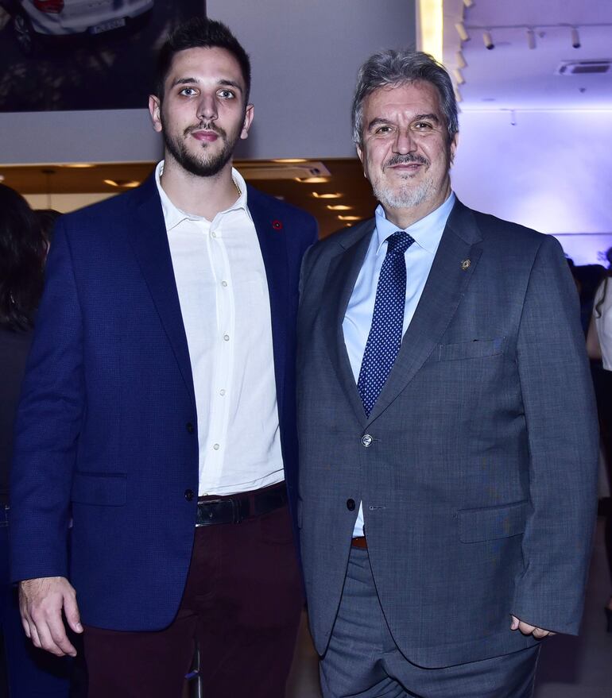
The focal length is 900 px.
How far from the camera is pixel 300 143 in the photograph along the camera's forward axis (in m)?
5.67

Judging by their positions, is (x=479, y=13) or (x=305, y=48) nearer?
(x=305, y=48)

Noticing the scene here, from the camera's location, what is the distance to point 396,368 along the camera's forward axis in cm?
205

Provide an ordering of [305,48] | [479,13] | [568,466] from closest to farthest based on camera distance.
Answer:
[568,466] → [305,48] → [479,13]

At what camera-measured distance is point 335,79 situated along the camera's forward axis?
558cm

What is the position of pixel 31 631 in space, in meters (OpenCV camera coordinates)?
(-0.62, 0.64, 2.04)

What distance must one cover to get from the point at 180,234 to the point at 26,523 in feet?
2.61

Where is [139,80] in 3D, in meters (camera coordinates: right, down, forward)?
(-1.07, -1.73, 5.82)

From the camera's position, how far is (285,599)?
236cm

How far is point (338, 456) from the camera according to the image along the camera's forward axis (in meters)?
2.13

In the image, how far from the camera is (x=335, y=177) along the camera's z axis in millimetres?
6605

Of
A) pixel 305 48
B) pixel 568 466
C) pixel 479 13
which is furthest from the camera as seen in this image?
pixel 479 13

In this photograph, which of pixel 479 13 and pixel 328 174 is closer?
pixel 328 174

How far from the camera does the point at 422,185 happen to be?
2.25 meters

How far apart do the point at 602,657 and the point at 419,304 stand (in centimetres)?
297

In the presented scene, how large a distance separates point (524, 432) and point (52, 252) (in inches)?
47.1

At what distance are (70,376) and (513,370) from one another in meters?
1.01

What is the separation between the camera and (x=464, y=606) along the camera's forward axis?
2.07 m

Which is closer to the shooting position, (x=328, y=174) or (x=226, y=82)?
(x=226, y=82)

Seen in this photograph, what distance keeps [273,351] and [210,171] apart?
48cm

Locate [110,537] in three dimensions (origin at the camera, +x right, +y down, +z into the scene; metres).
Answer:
(-0.46, 0.45, 2.15)

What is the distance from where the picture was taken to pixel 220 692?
7.80 ft

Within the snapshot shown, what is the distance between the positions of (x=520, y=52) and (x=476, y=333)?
30.0 ft
